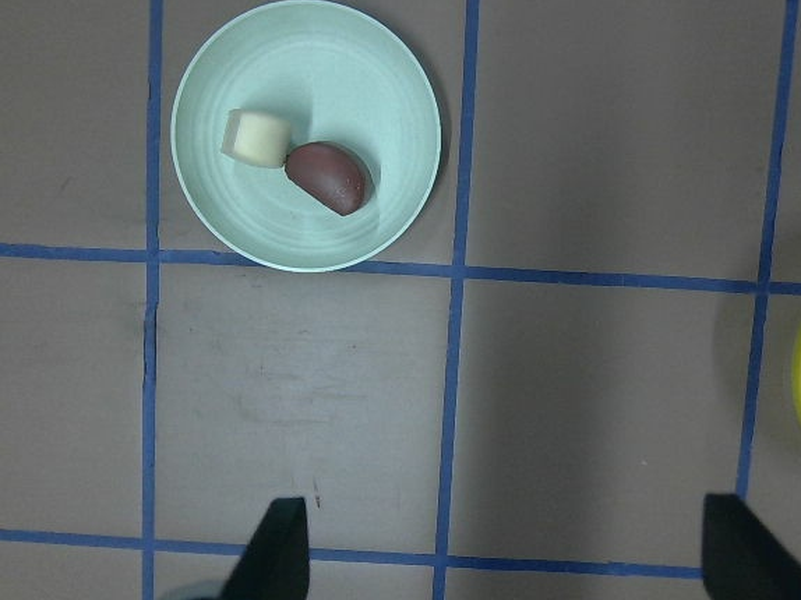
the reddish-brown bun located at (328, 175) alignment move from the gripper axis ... Left by 10.0 cm, up by 9.9 cm
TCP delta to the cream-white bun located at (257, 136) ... Left by 14.6 cm, up by 12.5 cm, forward by 30.0 cm
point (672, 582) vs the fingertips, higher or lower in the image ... Lower
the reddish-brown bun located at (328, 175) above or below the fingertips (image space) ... Above
